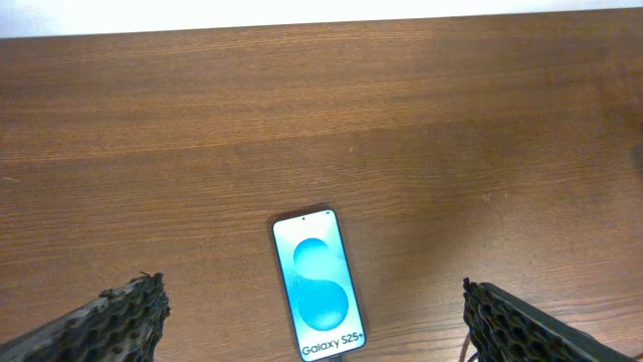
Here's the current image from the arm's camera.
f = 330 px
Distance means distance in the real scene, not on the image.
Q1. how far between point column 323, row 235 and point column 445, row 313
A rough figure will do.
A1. 17 centimeters

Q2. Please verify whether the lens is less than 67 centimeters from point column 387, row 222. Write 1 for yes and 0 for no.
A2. 1

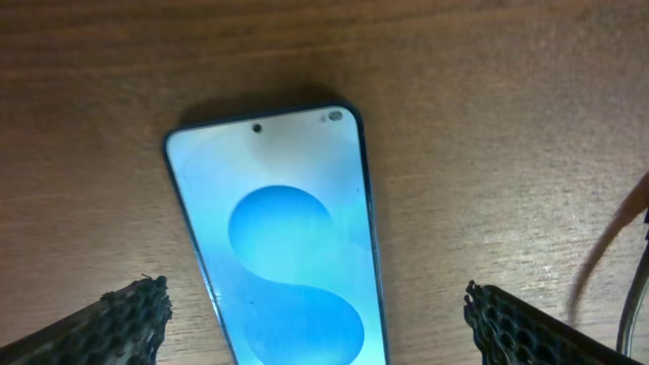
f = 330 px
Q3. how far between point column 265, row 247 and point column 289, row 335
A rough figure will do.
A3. 5 centimeters

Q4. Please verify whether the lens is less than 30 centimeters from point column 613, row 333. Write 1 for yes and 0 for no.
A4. 1

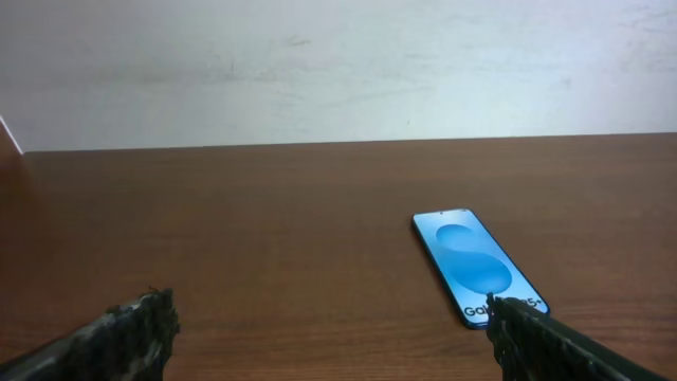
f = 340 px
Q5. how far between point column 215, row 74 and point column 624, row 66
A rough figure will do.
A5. 67 centimeters

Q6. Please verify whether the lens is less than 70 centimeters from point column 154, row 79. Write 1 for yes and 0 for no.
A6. 1

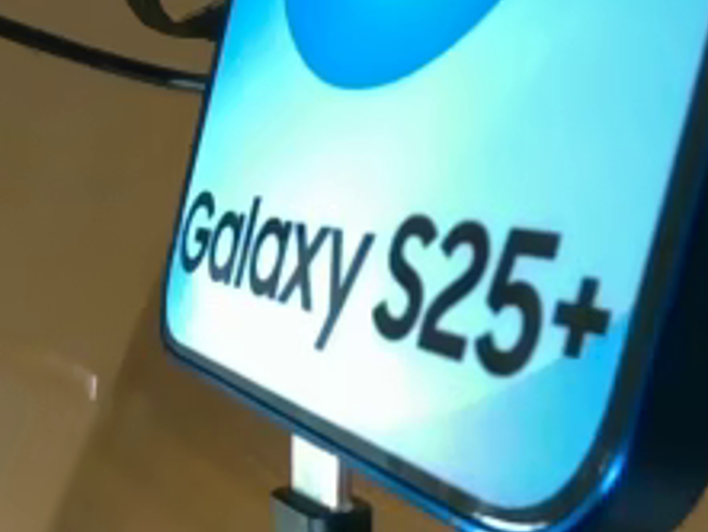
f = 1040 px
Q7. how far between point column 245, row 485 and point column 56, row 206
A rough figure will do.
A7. 36 centimeters

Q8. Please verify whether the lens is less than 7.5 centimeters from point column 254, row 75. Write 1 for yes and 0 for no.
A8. 0

